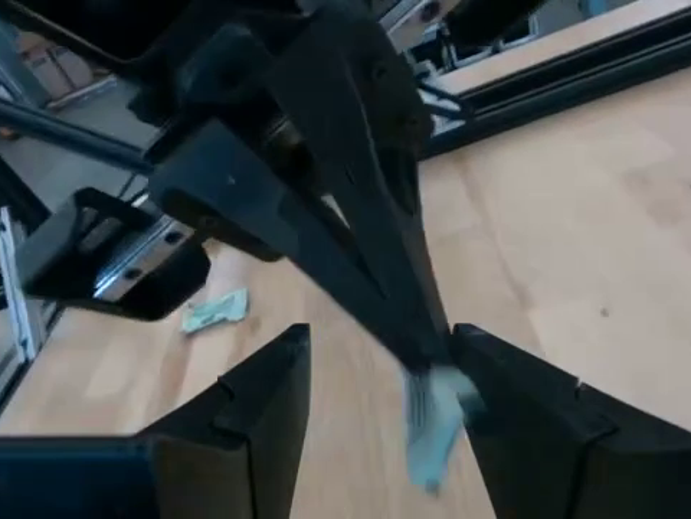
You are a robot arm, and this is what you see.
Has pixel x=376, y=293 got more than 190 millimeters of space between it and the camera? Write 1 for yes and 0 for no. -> 0
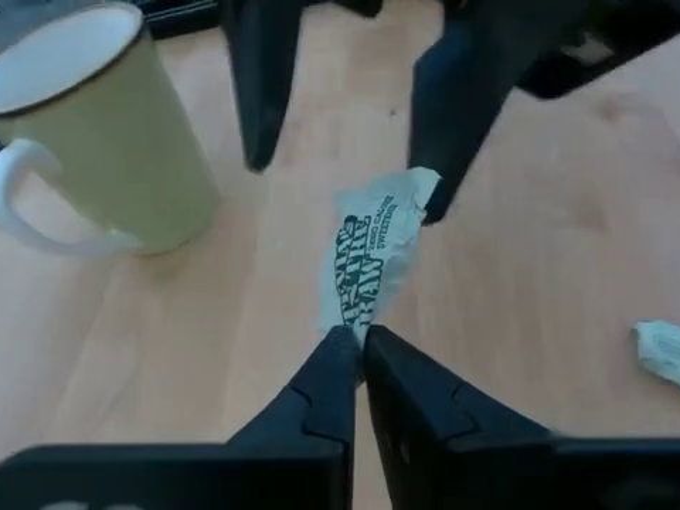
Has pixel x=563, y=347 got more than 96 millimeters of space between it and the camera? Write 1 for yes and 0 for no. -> 1
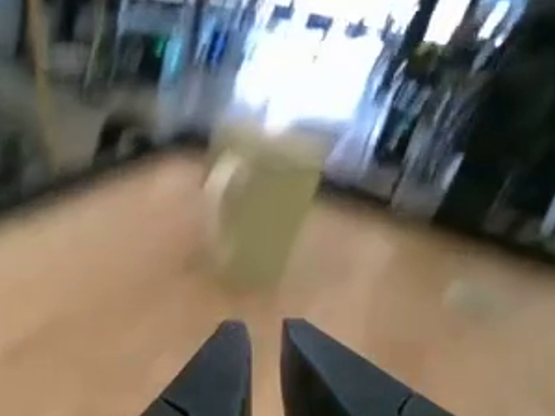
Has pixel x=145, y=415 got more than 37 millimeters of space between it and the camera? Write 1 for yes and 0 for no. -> 1
